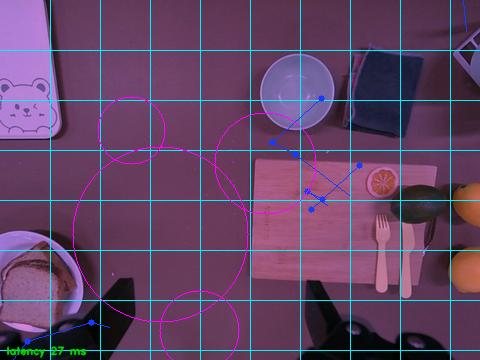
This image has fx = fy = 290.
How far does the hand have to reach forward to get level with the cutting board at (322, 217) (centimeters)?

37.7

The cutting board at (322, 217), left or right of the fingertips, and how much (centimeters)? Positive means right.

16.7

